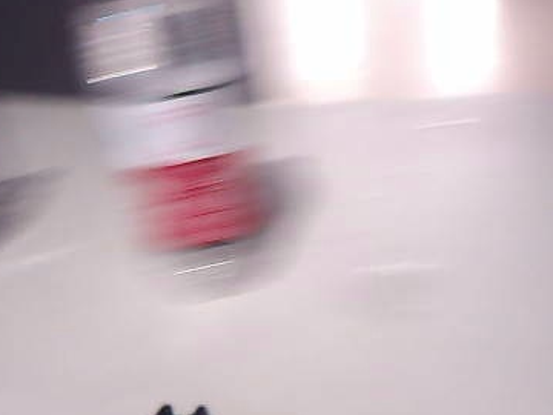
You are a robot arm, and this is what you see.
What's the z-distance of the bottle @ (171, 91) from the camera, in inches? 13.5 inches.
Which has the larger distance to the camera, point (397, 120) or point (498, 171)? Point (397, 120).
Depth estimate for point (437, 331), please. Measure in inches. 14.2 inches.
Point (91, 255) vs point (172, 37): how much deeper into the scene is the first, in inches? 5.1 inches.
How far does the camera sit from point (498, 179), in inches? 19.5 inches.
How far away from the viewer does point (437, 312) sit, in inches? 14.7 inches.
